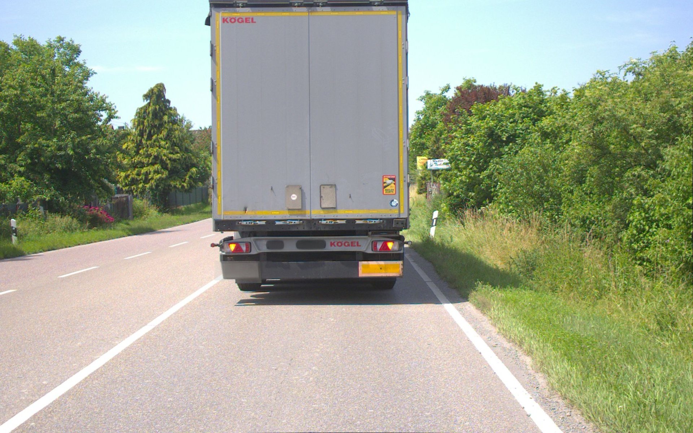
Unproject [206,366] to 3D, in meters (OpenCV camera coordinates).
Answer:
(-1.21, 1.35, 10.87)

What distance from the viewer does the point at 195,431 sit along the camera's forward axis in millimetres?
7838

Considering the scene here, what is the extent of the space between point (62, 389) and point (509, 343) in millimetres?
4649

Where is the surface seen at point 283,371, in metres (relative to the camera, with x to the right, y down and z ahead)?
(-0.52, 1.34, 10.50)

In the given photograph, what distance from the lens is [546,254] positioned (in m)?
23.6

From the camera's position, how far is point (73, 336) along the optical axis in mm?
12974

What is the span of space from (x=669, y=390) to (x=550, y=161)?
19362 mm

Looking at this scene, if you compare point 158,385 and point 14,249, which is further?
point 14,249

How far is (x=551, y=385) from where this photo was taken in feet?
31.2

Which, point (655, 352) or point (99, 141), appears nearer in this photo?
point (655, 352)

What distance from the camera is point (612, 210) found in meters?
24.6

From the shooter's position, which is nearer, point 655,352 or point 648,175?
point 655,352

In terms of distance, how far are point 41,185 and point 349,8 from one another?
30962 mm

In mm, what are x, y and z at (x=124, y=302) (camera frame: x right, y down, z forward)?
(-3013, 1235, 16967)

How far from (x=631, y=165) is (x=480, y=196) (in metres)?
14.2

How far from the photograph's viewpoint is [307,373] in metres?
10.3

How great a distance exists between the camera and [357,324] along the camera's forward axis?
14.2m

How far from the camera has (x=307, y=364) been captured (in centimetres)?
1079

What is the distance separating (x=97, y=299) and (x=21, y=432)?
31.8 ft

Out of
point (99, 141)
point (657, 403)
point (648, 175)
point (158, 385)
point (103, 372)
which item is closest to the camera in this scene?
point (657, 403)

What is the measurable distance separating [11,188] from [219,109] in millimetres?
30523

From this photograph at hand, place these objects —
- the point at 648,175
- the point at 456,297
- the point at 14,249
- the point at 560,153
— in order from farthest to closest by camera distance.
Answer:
1. the point at 14,249
2. the point at 560,153
3. the point at 648,175
4. the point at 456,297

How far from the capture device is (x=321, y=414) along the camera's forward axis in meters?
8.43
